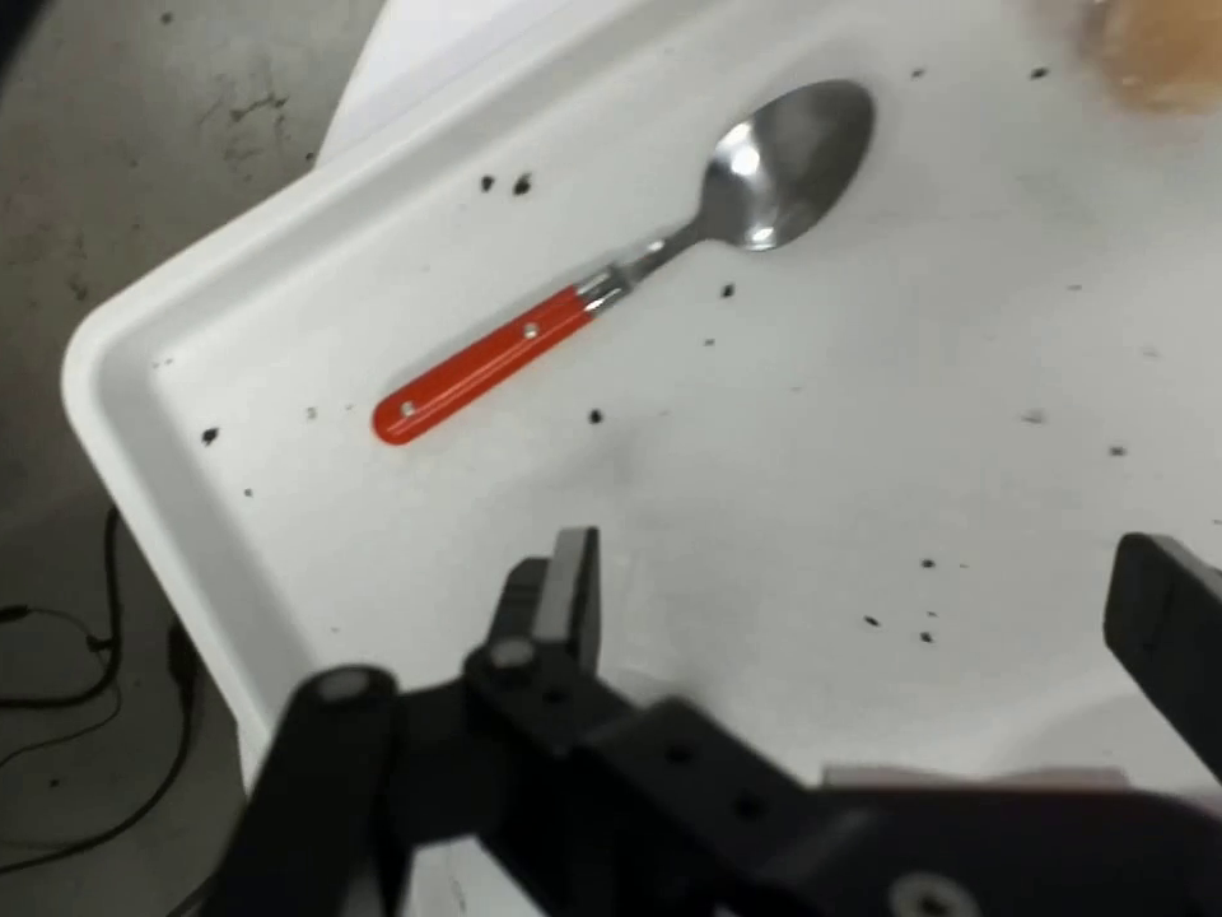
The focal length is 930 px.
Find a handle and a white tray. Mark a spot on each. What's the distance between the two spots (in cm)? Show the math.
Handle: pixel (474, 371), depth ≈ 31.7 cm
White tray: pixel (1078, 265), depth ≈ 29.8 cm
Difference across the image ≈ 19.9 cm
Depth difference = 31.7 - 29.8 = 1.9 cm
Total distance = √(difference across the image² + depth difference²) = √(19.9² + 1.9²) = 20.0 cm
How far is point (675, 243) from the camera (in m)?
0.310
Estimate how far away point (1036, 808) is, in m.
0.094
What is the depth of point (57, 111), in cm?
118.8
